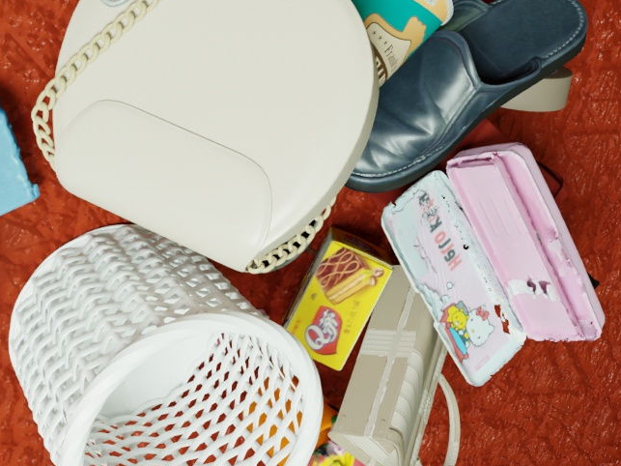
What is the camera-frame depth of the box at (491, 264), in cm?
74.7
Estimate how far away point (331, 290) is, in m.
0.774
